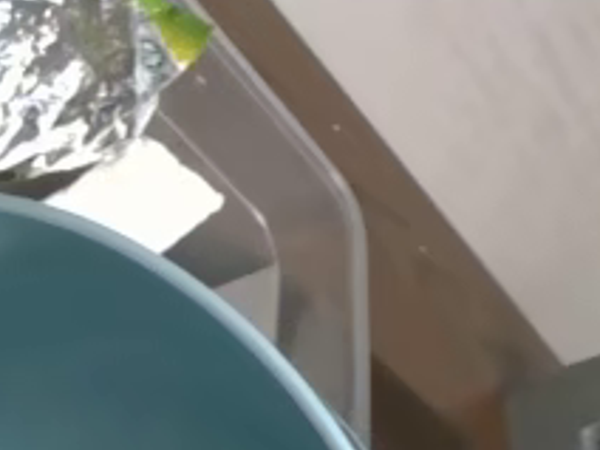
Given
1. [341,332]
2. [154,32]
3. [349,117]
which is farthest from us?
[349,117]

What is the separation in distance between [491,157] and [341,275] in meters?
0.430

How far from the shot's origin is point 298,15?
2.105 ft

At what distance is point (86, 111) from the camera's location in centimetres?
27.2

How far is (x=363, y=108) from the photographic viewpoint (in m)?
0.691

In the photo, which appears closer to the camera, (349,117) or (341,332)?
(341,332)

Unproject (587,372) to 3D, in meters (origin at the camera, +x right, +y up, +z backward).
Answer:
(0.218, -0.111, -0.670)

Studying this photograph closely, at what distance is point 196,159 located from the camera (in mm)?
326

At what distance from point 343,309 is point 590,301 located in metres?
0.589

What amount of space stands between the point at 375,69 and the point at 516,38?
0.102m

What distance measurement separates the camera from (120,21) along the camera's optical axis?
267 millimetres

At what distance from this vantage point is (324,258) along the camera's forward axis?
0.326m

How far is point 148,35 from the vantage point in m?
0.261

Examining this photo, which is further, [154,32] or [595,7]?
[595,7]

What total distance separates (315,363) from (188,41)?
0.104 metres

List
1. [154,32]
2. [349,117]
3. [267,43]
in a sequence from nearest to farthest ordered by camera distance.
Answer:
[154,32], [267,43], [349,117]

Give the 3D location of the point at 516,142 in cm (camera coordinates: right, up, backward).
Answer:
(16.9, 6.4, -71.0)

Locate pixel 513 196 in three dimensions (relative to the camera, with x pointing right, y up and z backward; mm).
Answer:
(176, 23, -746)

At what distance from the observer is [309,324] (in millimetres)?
309

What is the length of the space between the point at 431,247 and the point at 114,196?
1.411ft

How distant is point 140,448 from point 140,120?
0.503 feet

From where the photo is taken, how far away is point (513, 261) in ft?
2.620

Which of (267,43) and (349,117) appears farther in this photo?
(349,117)
